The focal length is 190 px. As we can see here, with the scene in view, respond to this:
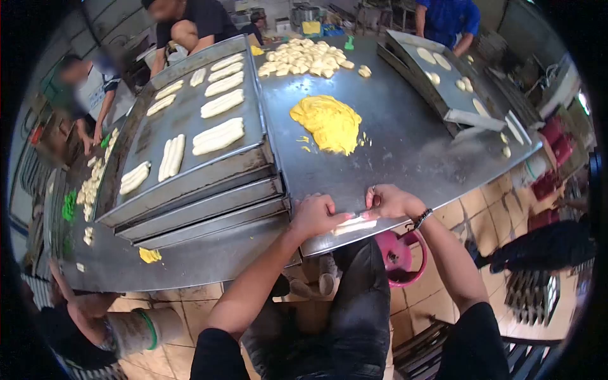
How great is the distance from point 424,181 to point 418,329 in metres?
1.196

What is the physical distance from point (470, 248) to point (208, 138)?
179.6 cm

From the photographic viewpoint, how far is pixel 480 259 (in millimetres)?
1035

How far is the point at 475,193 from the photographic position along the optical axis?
1378mm

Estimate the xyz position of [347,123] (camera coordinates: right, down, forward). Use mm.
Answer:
(123, -201, 516)

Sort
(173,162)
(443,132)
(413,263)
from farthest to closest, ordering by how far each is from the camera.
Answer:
(413,263)
(443,132)
(173,162)

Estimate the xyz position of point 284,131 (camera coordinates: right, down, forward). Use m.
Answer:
(-0.056, -0.178, 0.524)

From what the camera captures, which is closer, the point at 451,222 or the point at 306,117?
the point at 306,117

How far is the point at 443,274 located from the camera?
0.853 feet

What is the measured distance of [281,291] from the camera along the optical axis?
84.8 centimetres

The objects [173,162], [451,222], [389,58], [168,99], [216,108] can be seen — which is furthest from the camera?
[451,222]

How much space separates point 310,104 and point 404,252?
72.9cm

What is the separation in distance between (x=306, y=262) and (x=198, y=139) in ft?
3.415

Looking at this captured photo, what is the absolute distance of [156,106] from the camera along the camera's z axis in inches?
17.01

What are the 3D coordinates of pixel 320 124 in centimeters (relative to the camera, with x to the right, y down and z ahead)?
(4.4, -19.1, 50.4)

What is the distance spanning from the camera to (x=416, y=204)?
330mm

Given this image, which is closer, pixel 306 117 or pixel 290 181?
pixel 290 181

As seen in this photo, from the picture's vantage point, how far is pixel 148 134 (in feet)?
1.237

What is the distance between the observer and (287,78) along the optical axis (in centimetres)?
62.7

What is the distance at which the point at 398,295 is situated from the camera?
1069mm

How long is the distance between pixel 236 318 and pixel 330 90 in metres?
0.687

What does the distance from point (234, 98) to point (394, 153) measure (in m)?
0.433

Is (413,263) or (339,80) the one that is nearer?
(339,80)
